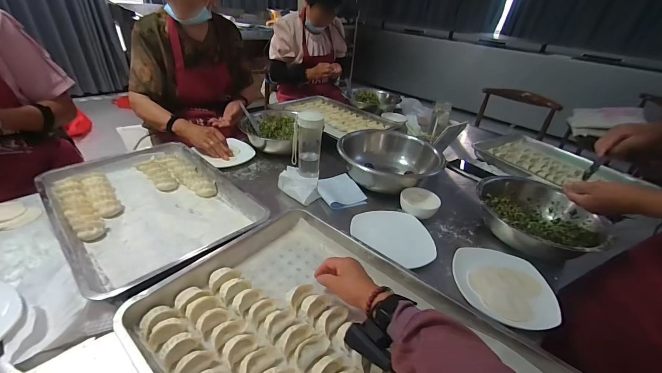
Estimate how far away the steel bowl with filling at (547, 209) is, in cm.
73.9
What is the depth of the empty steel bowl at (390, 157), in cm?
89.8
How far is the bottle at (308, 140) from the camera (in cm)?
87.1
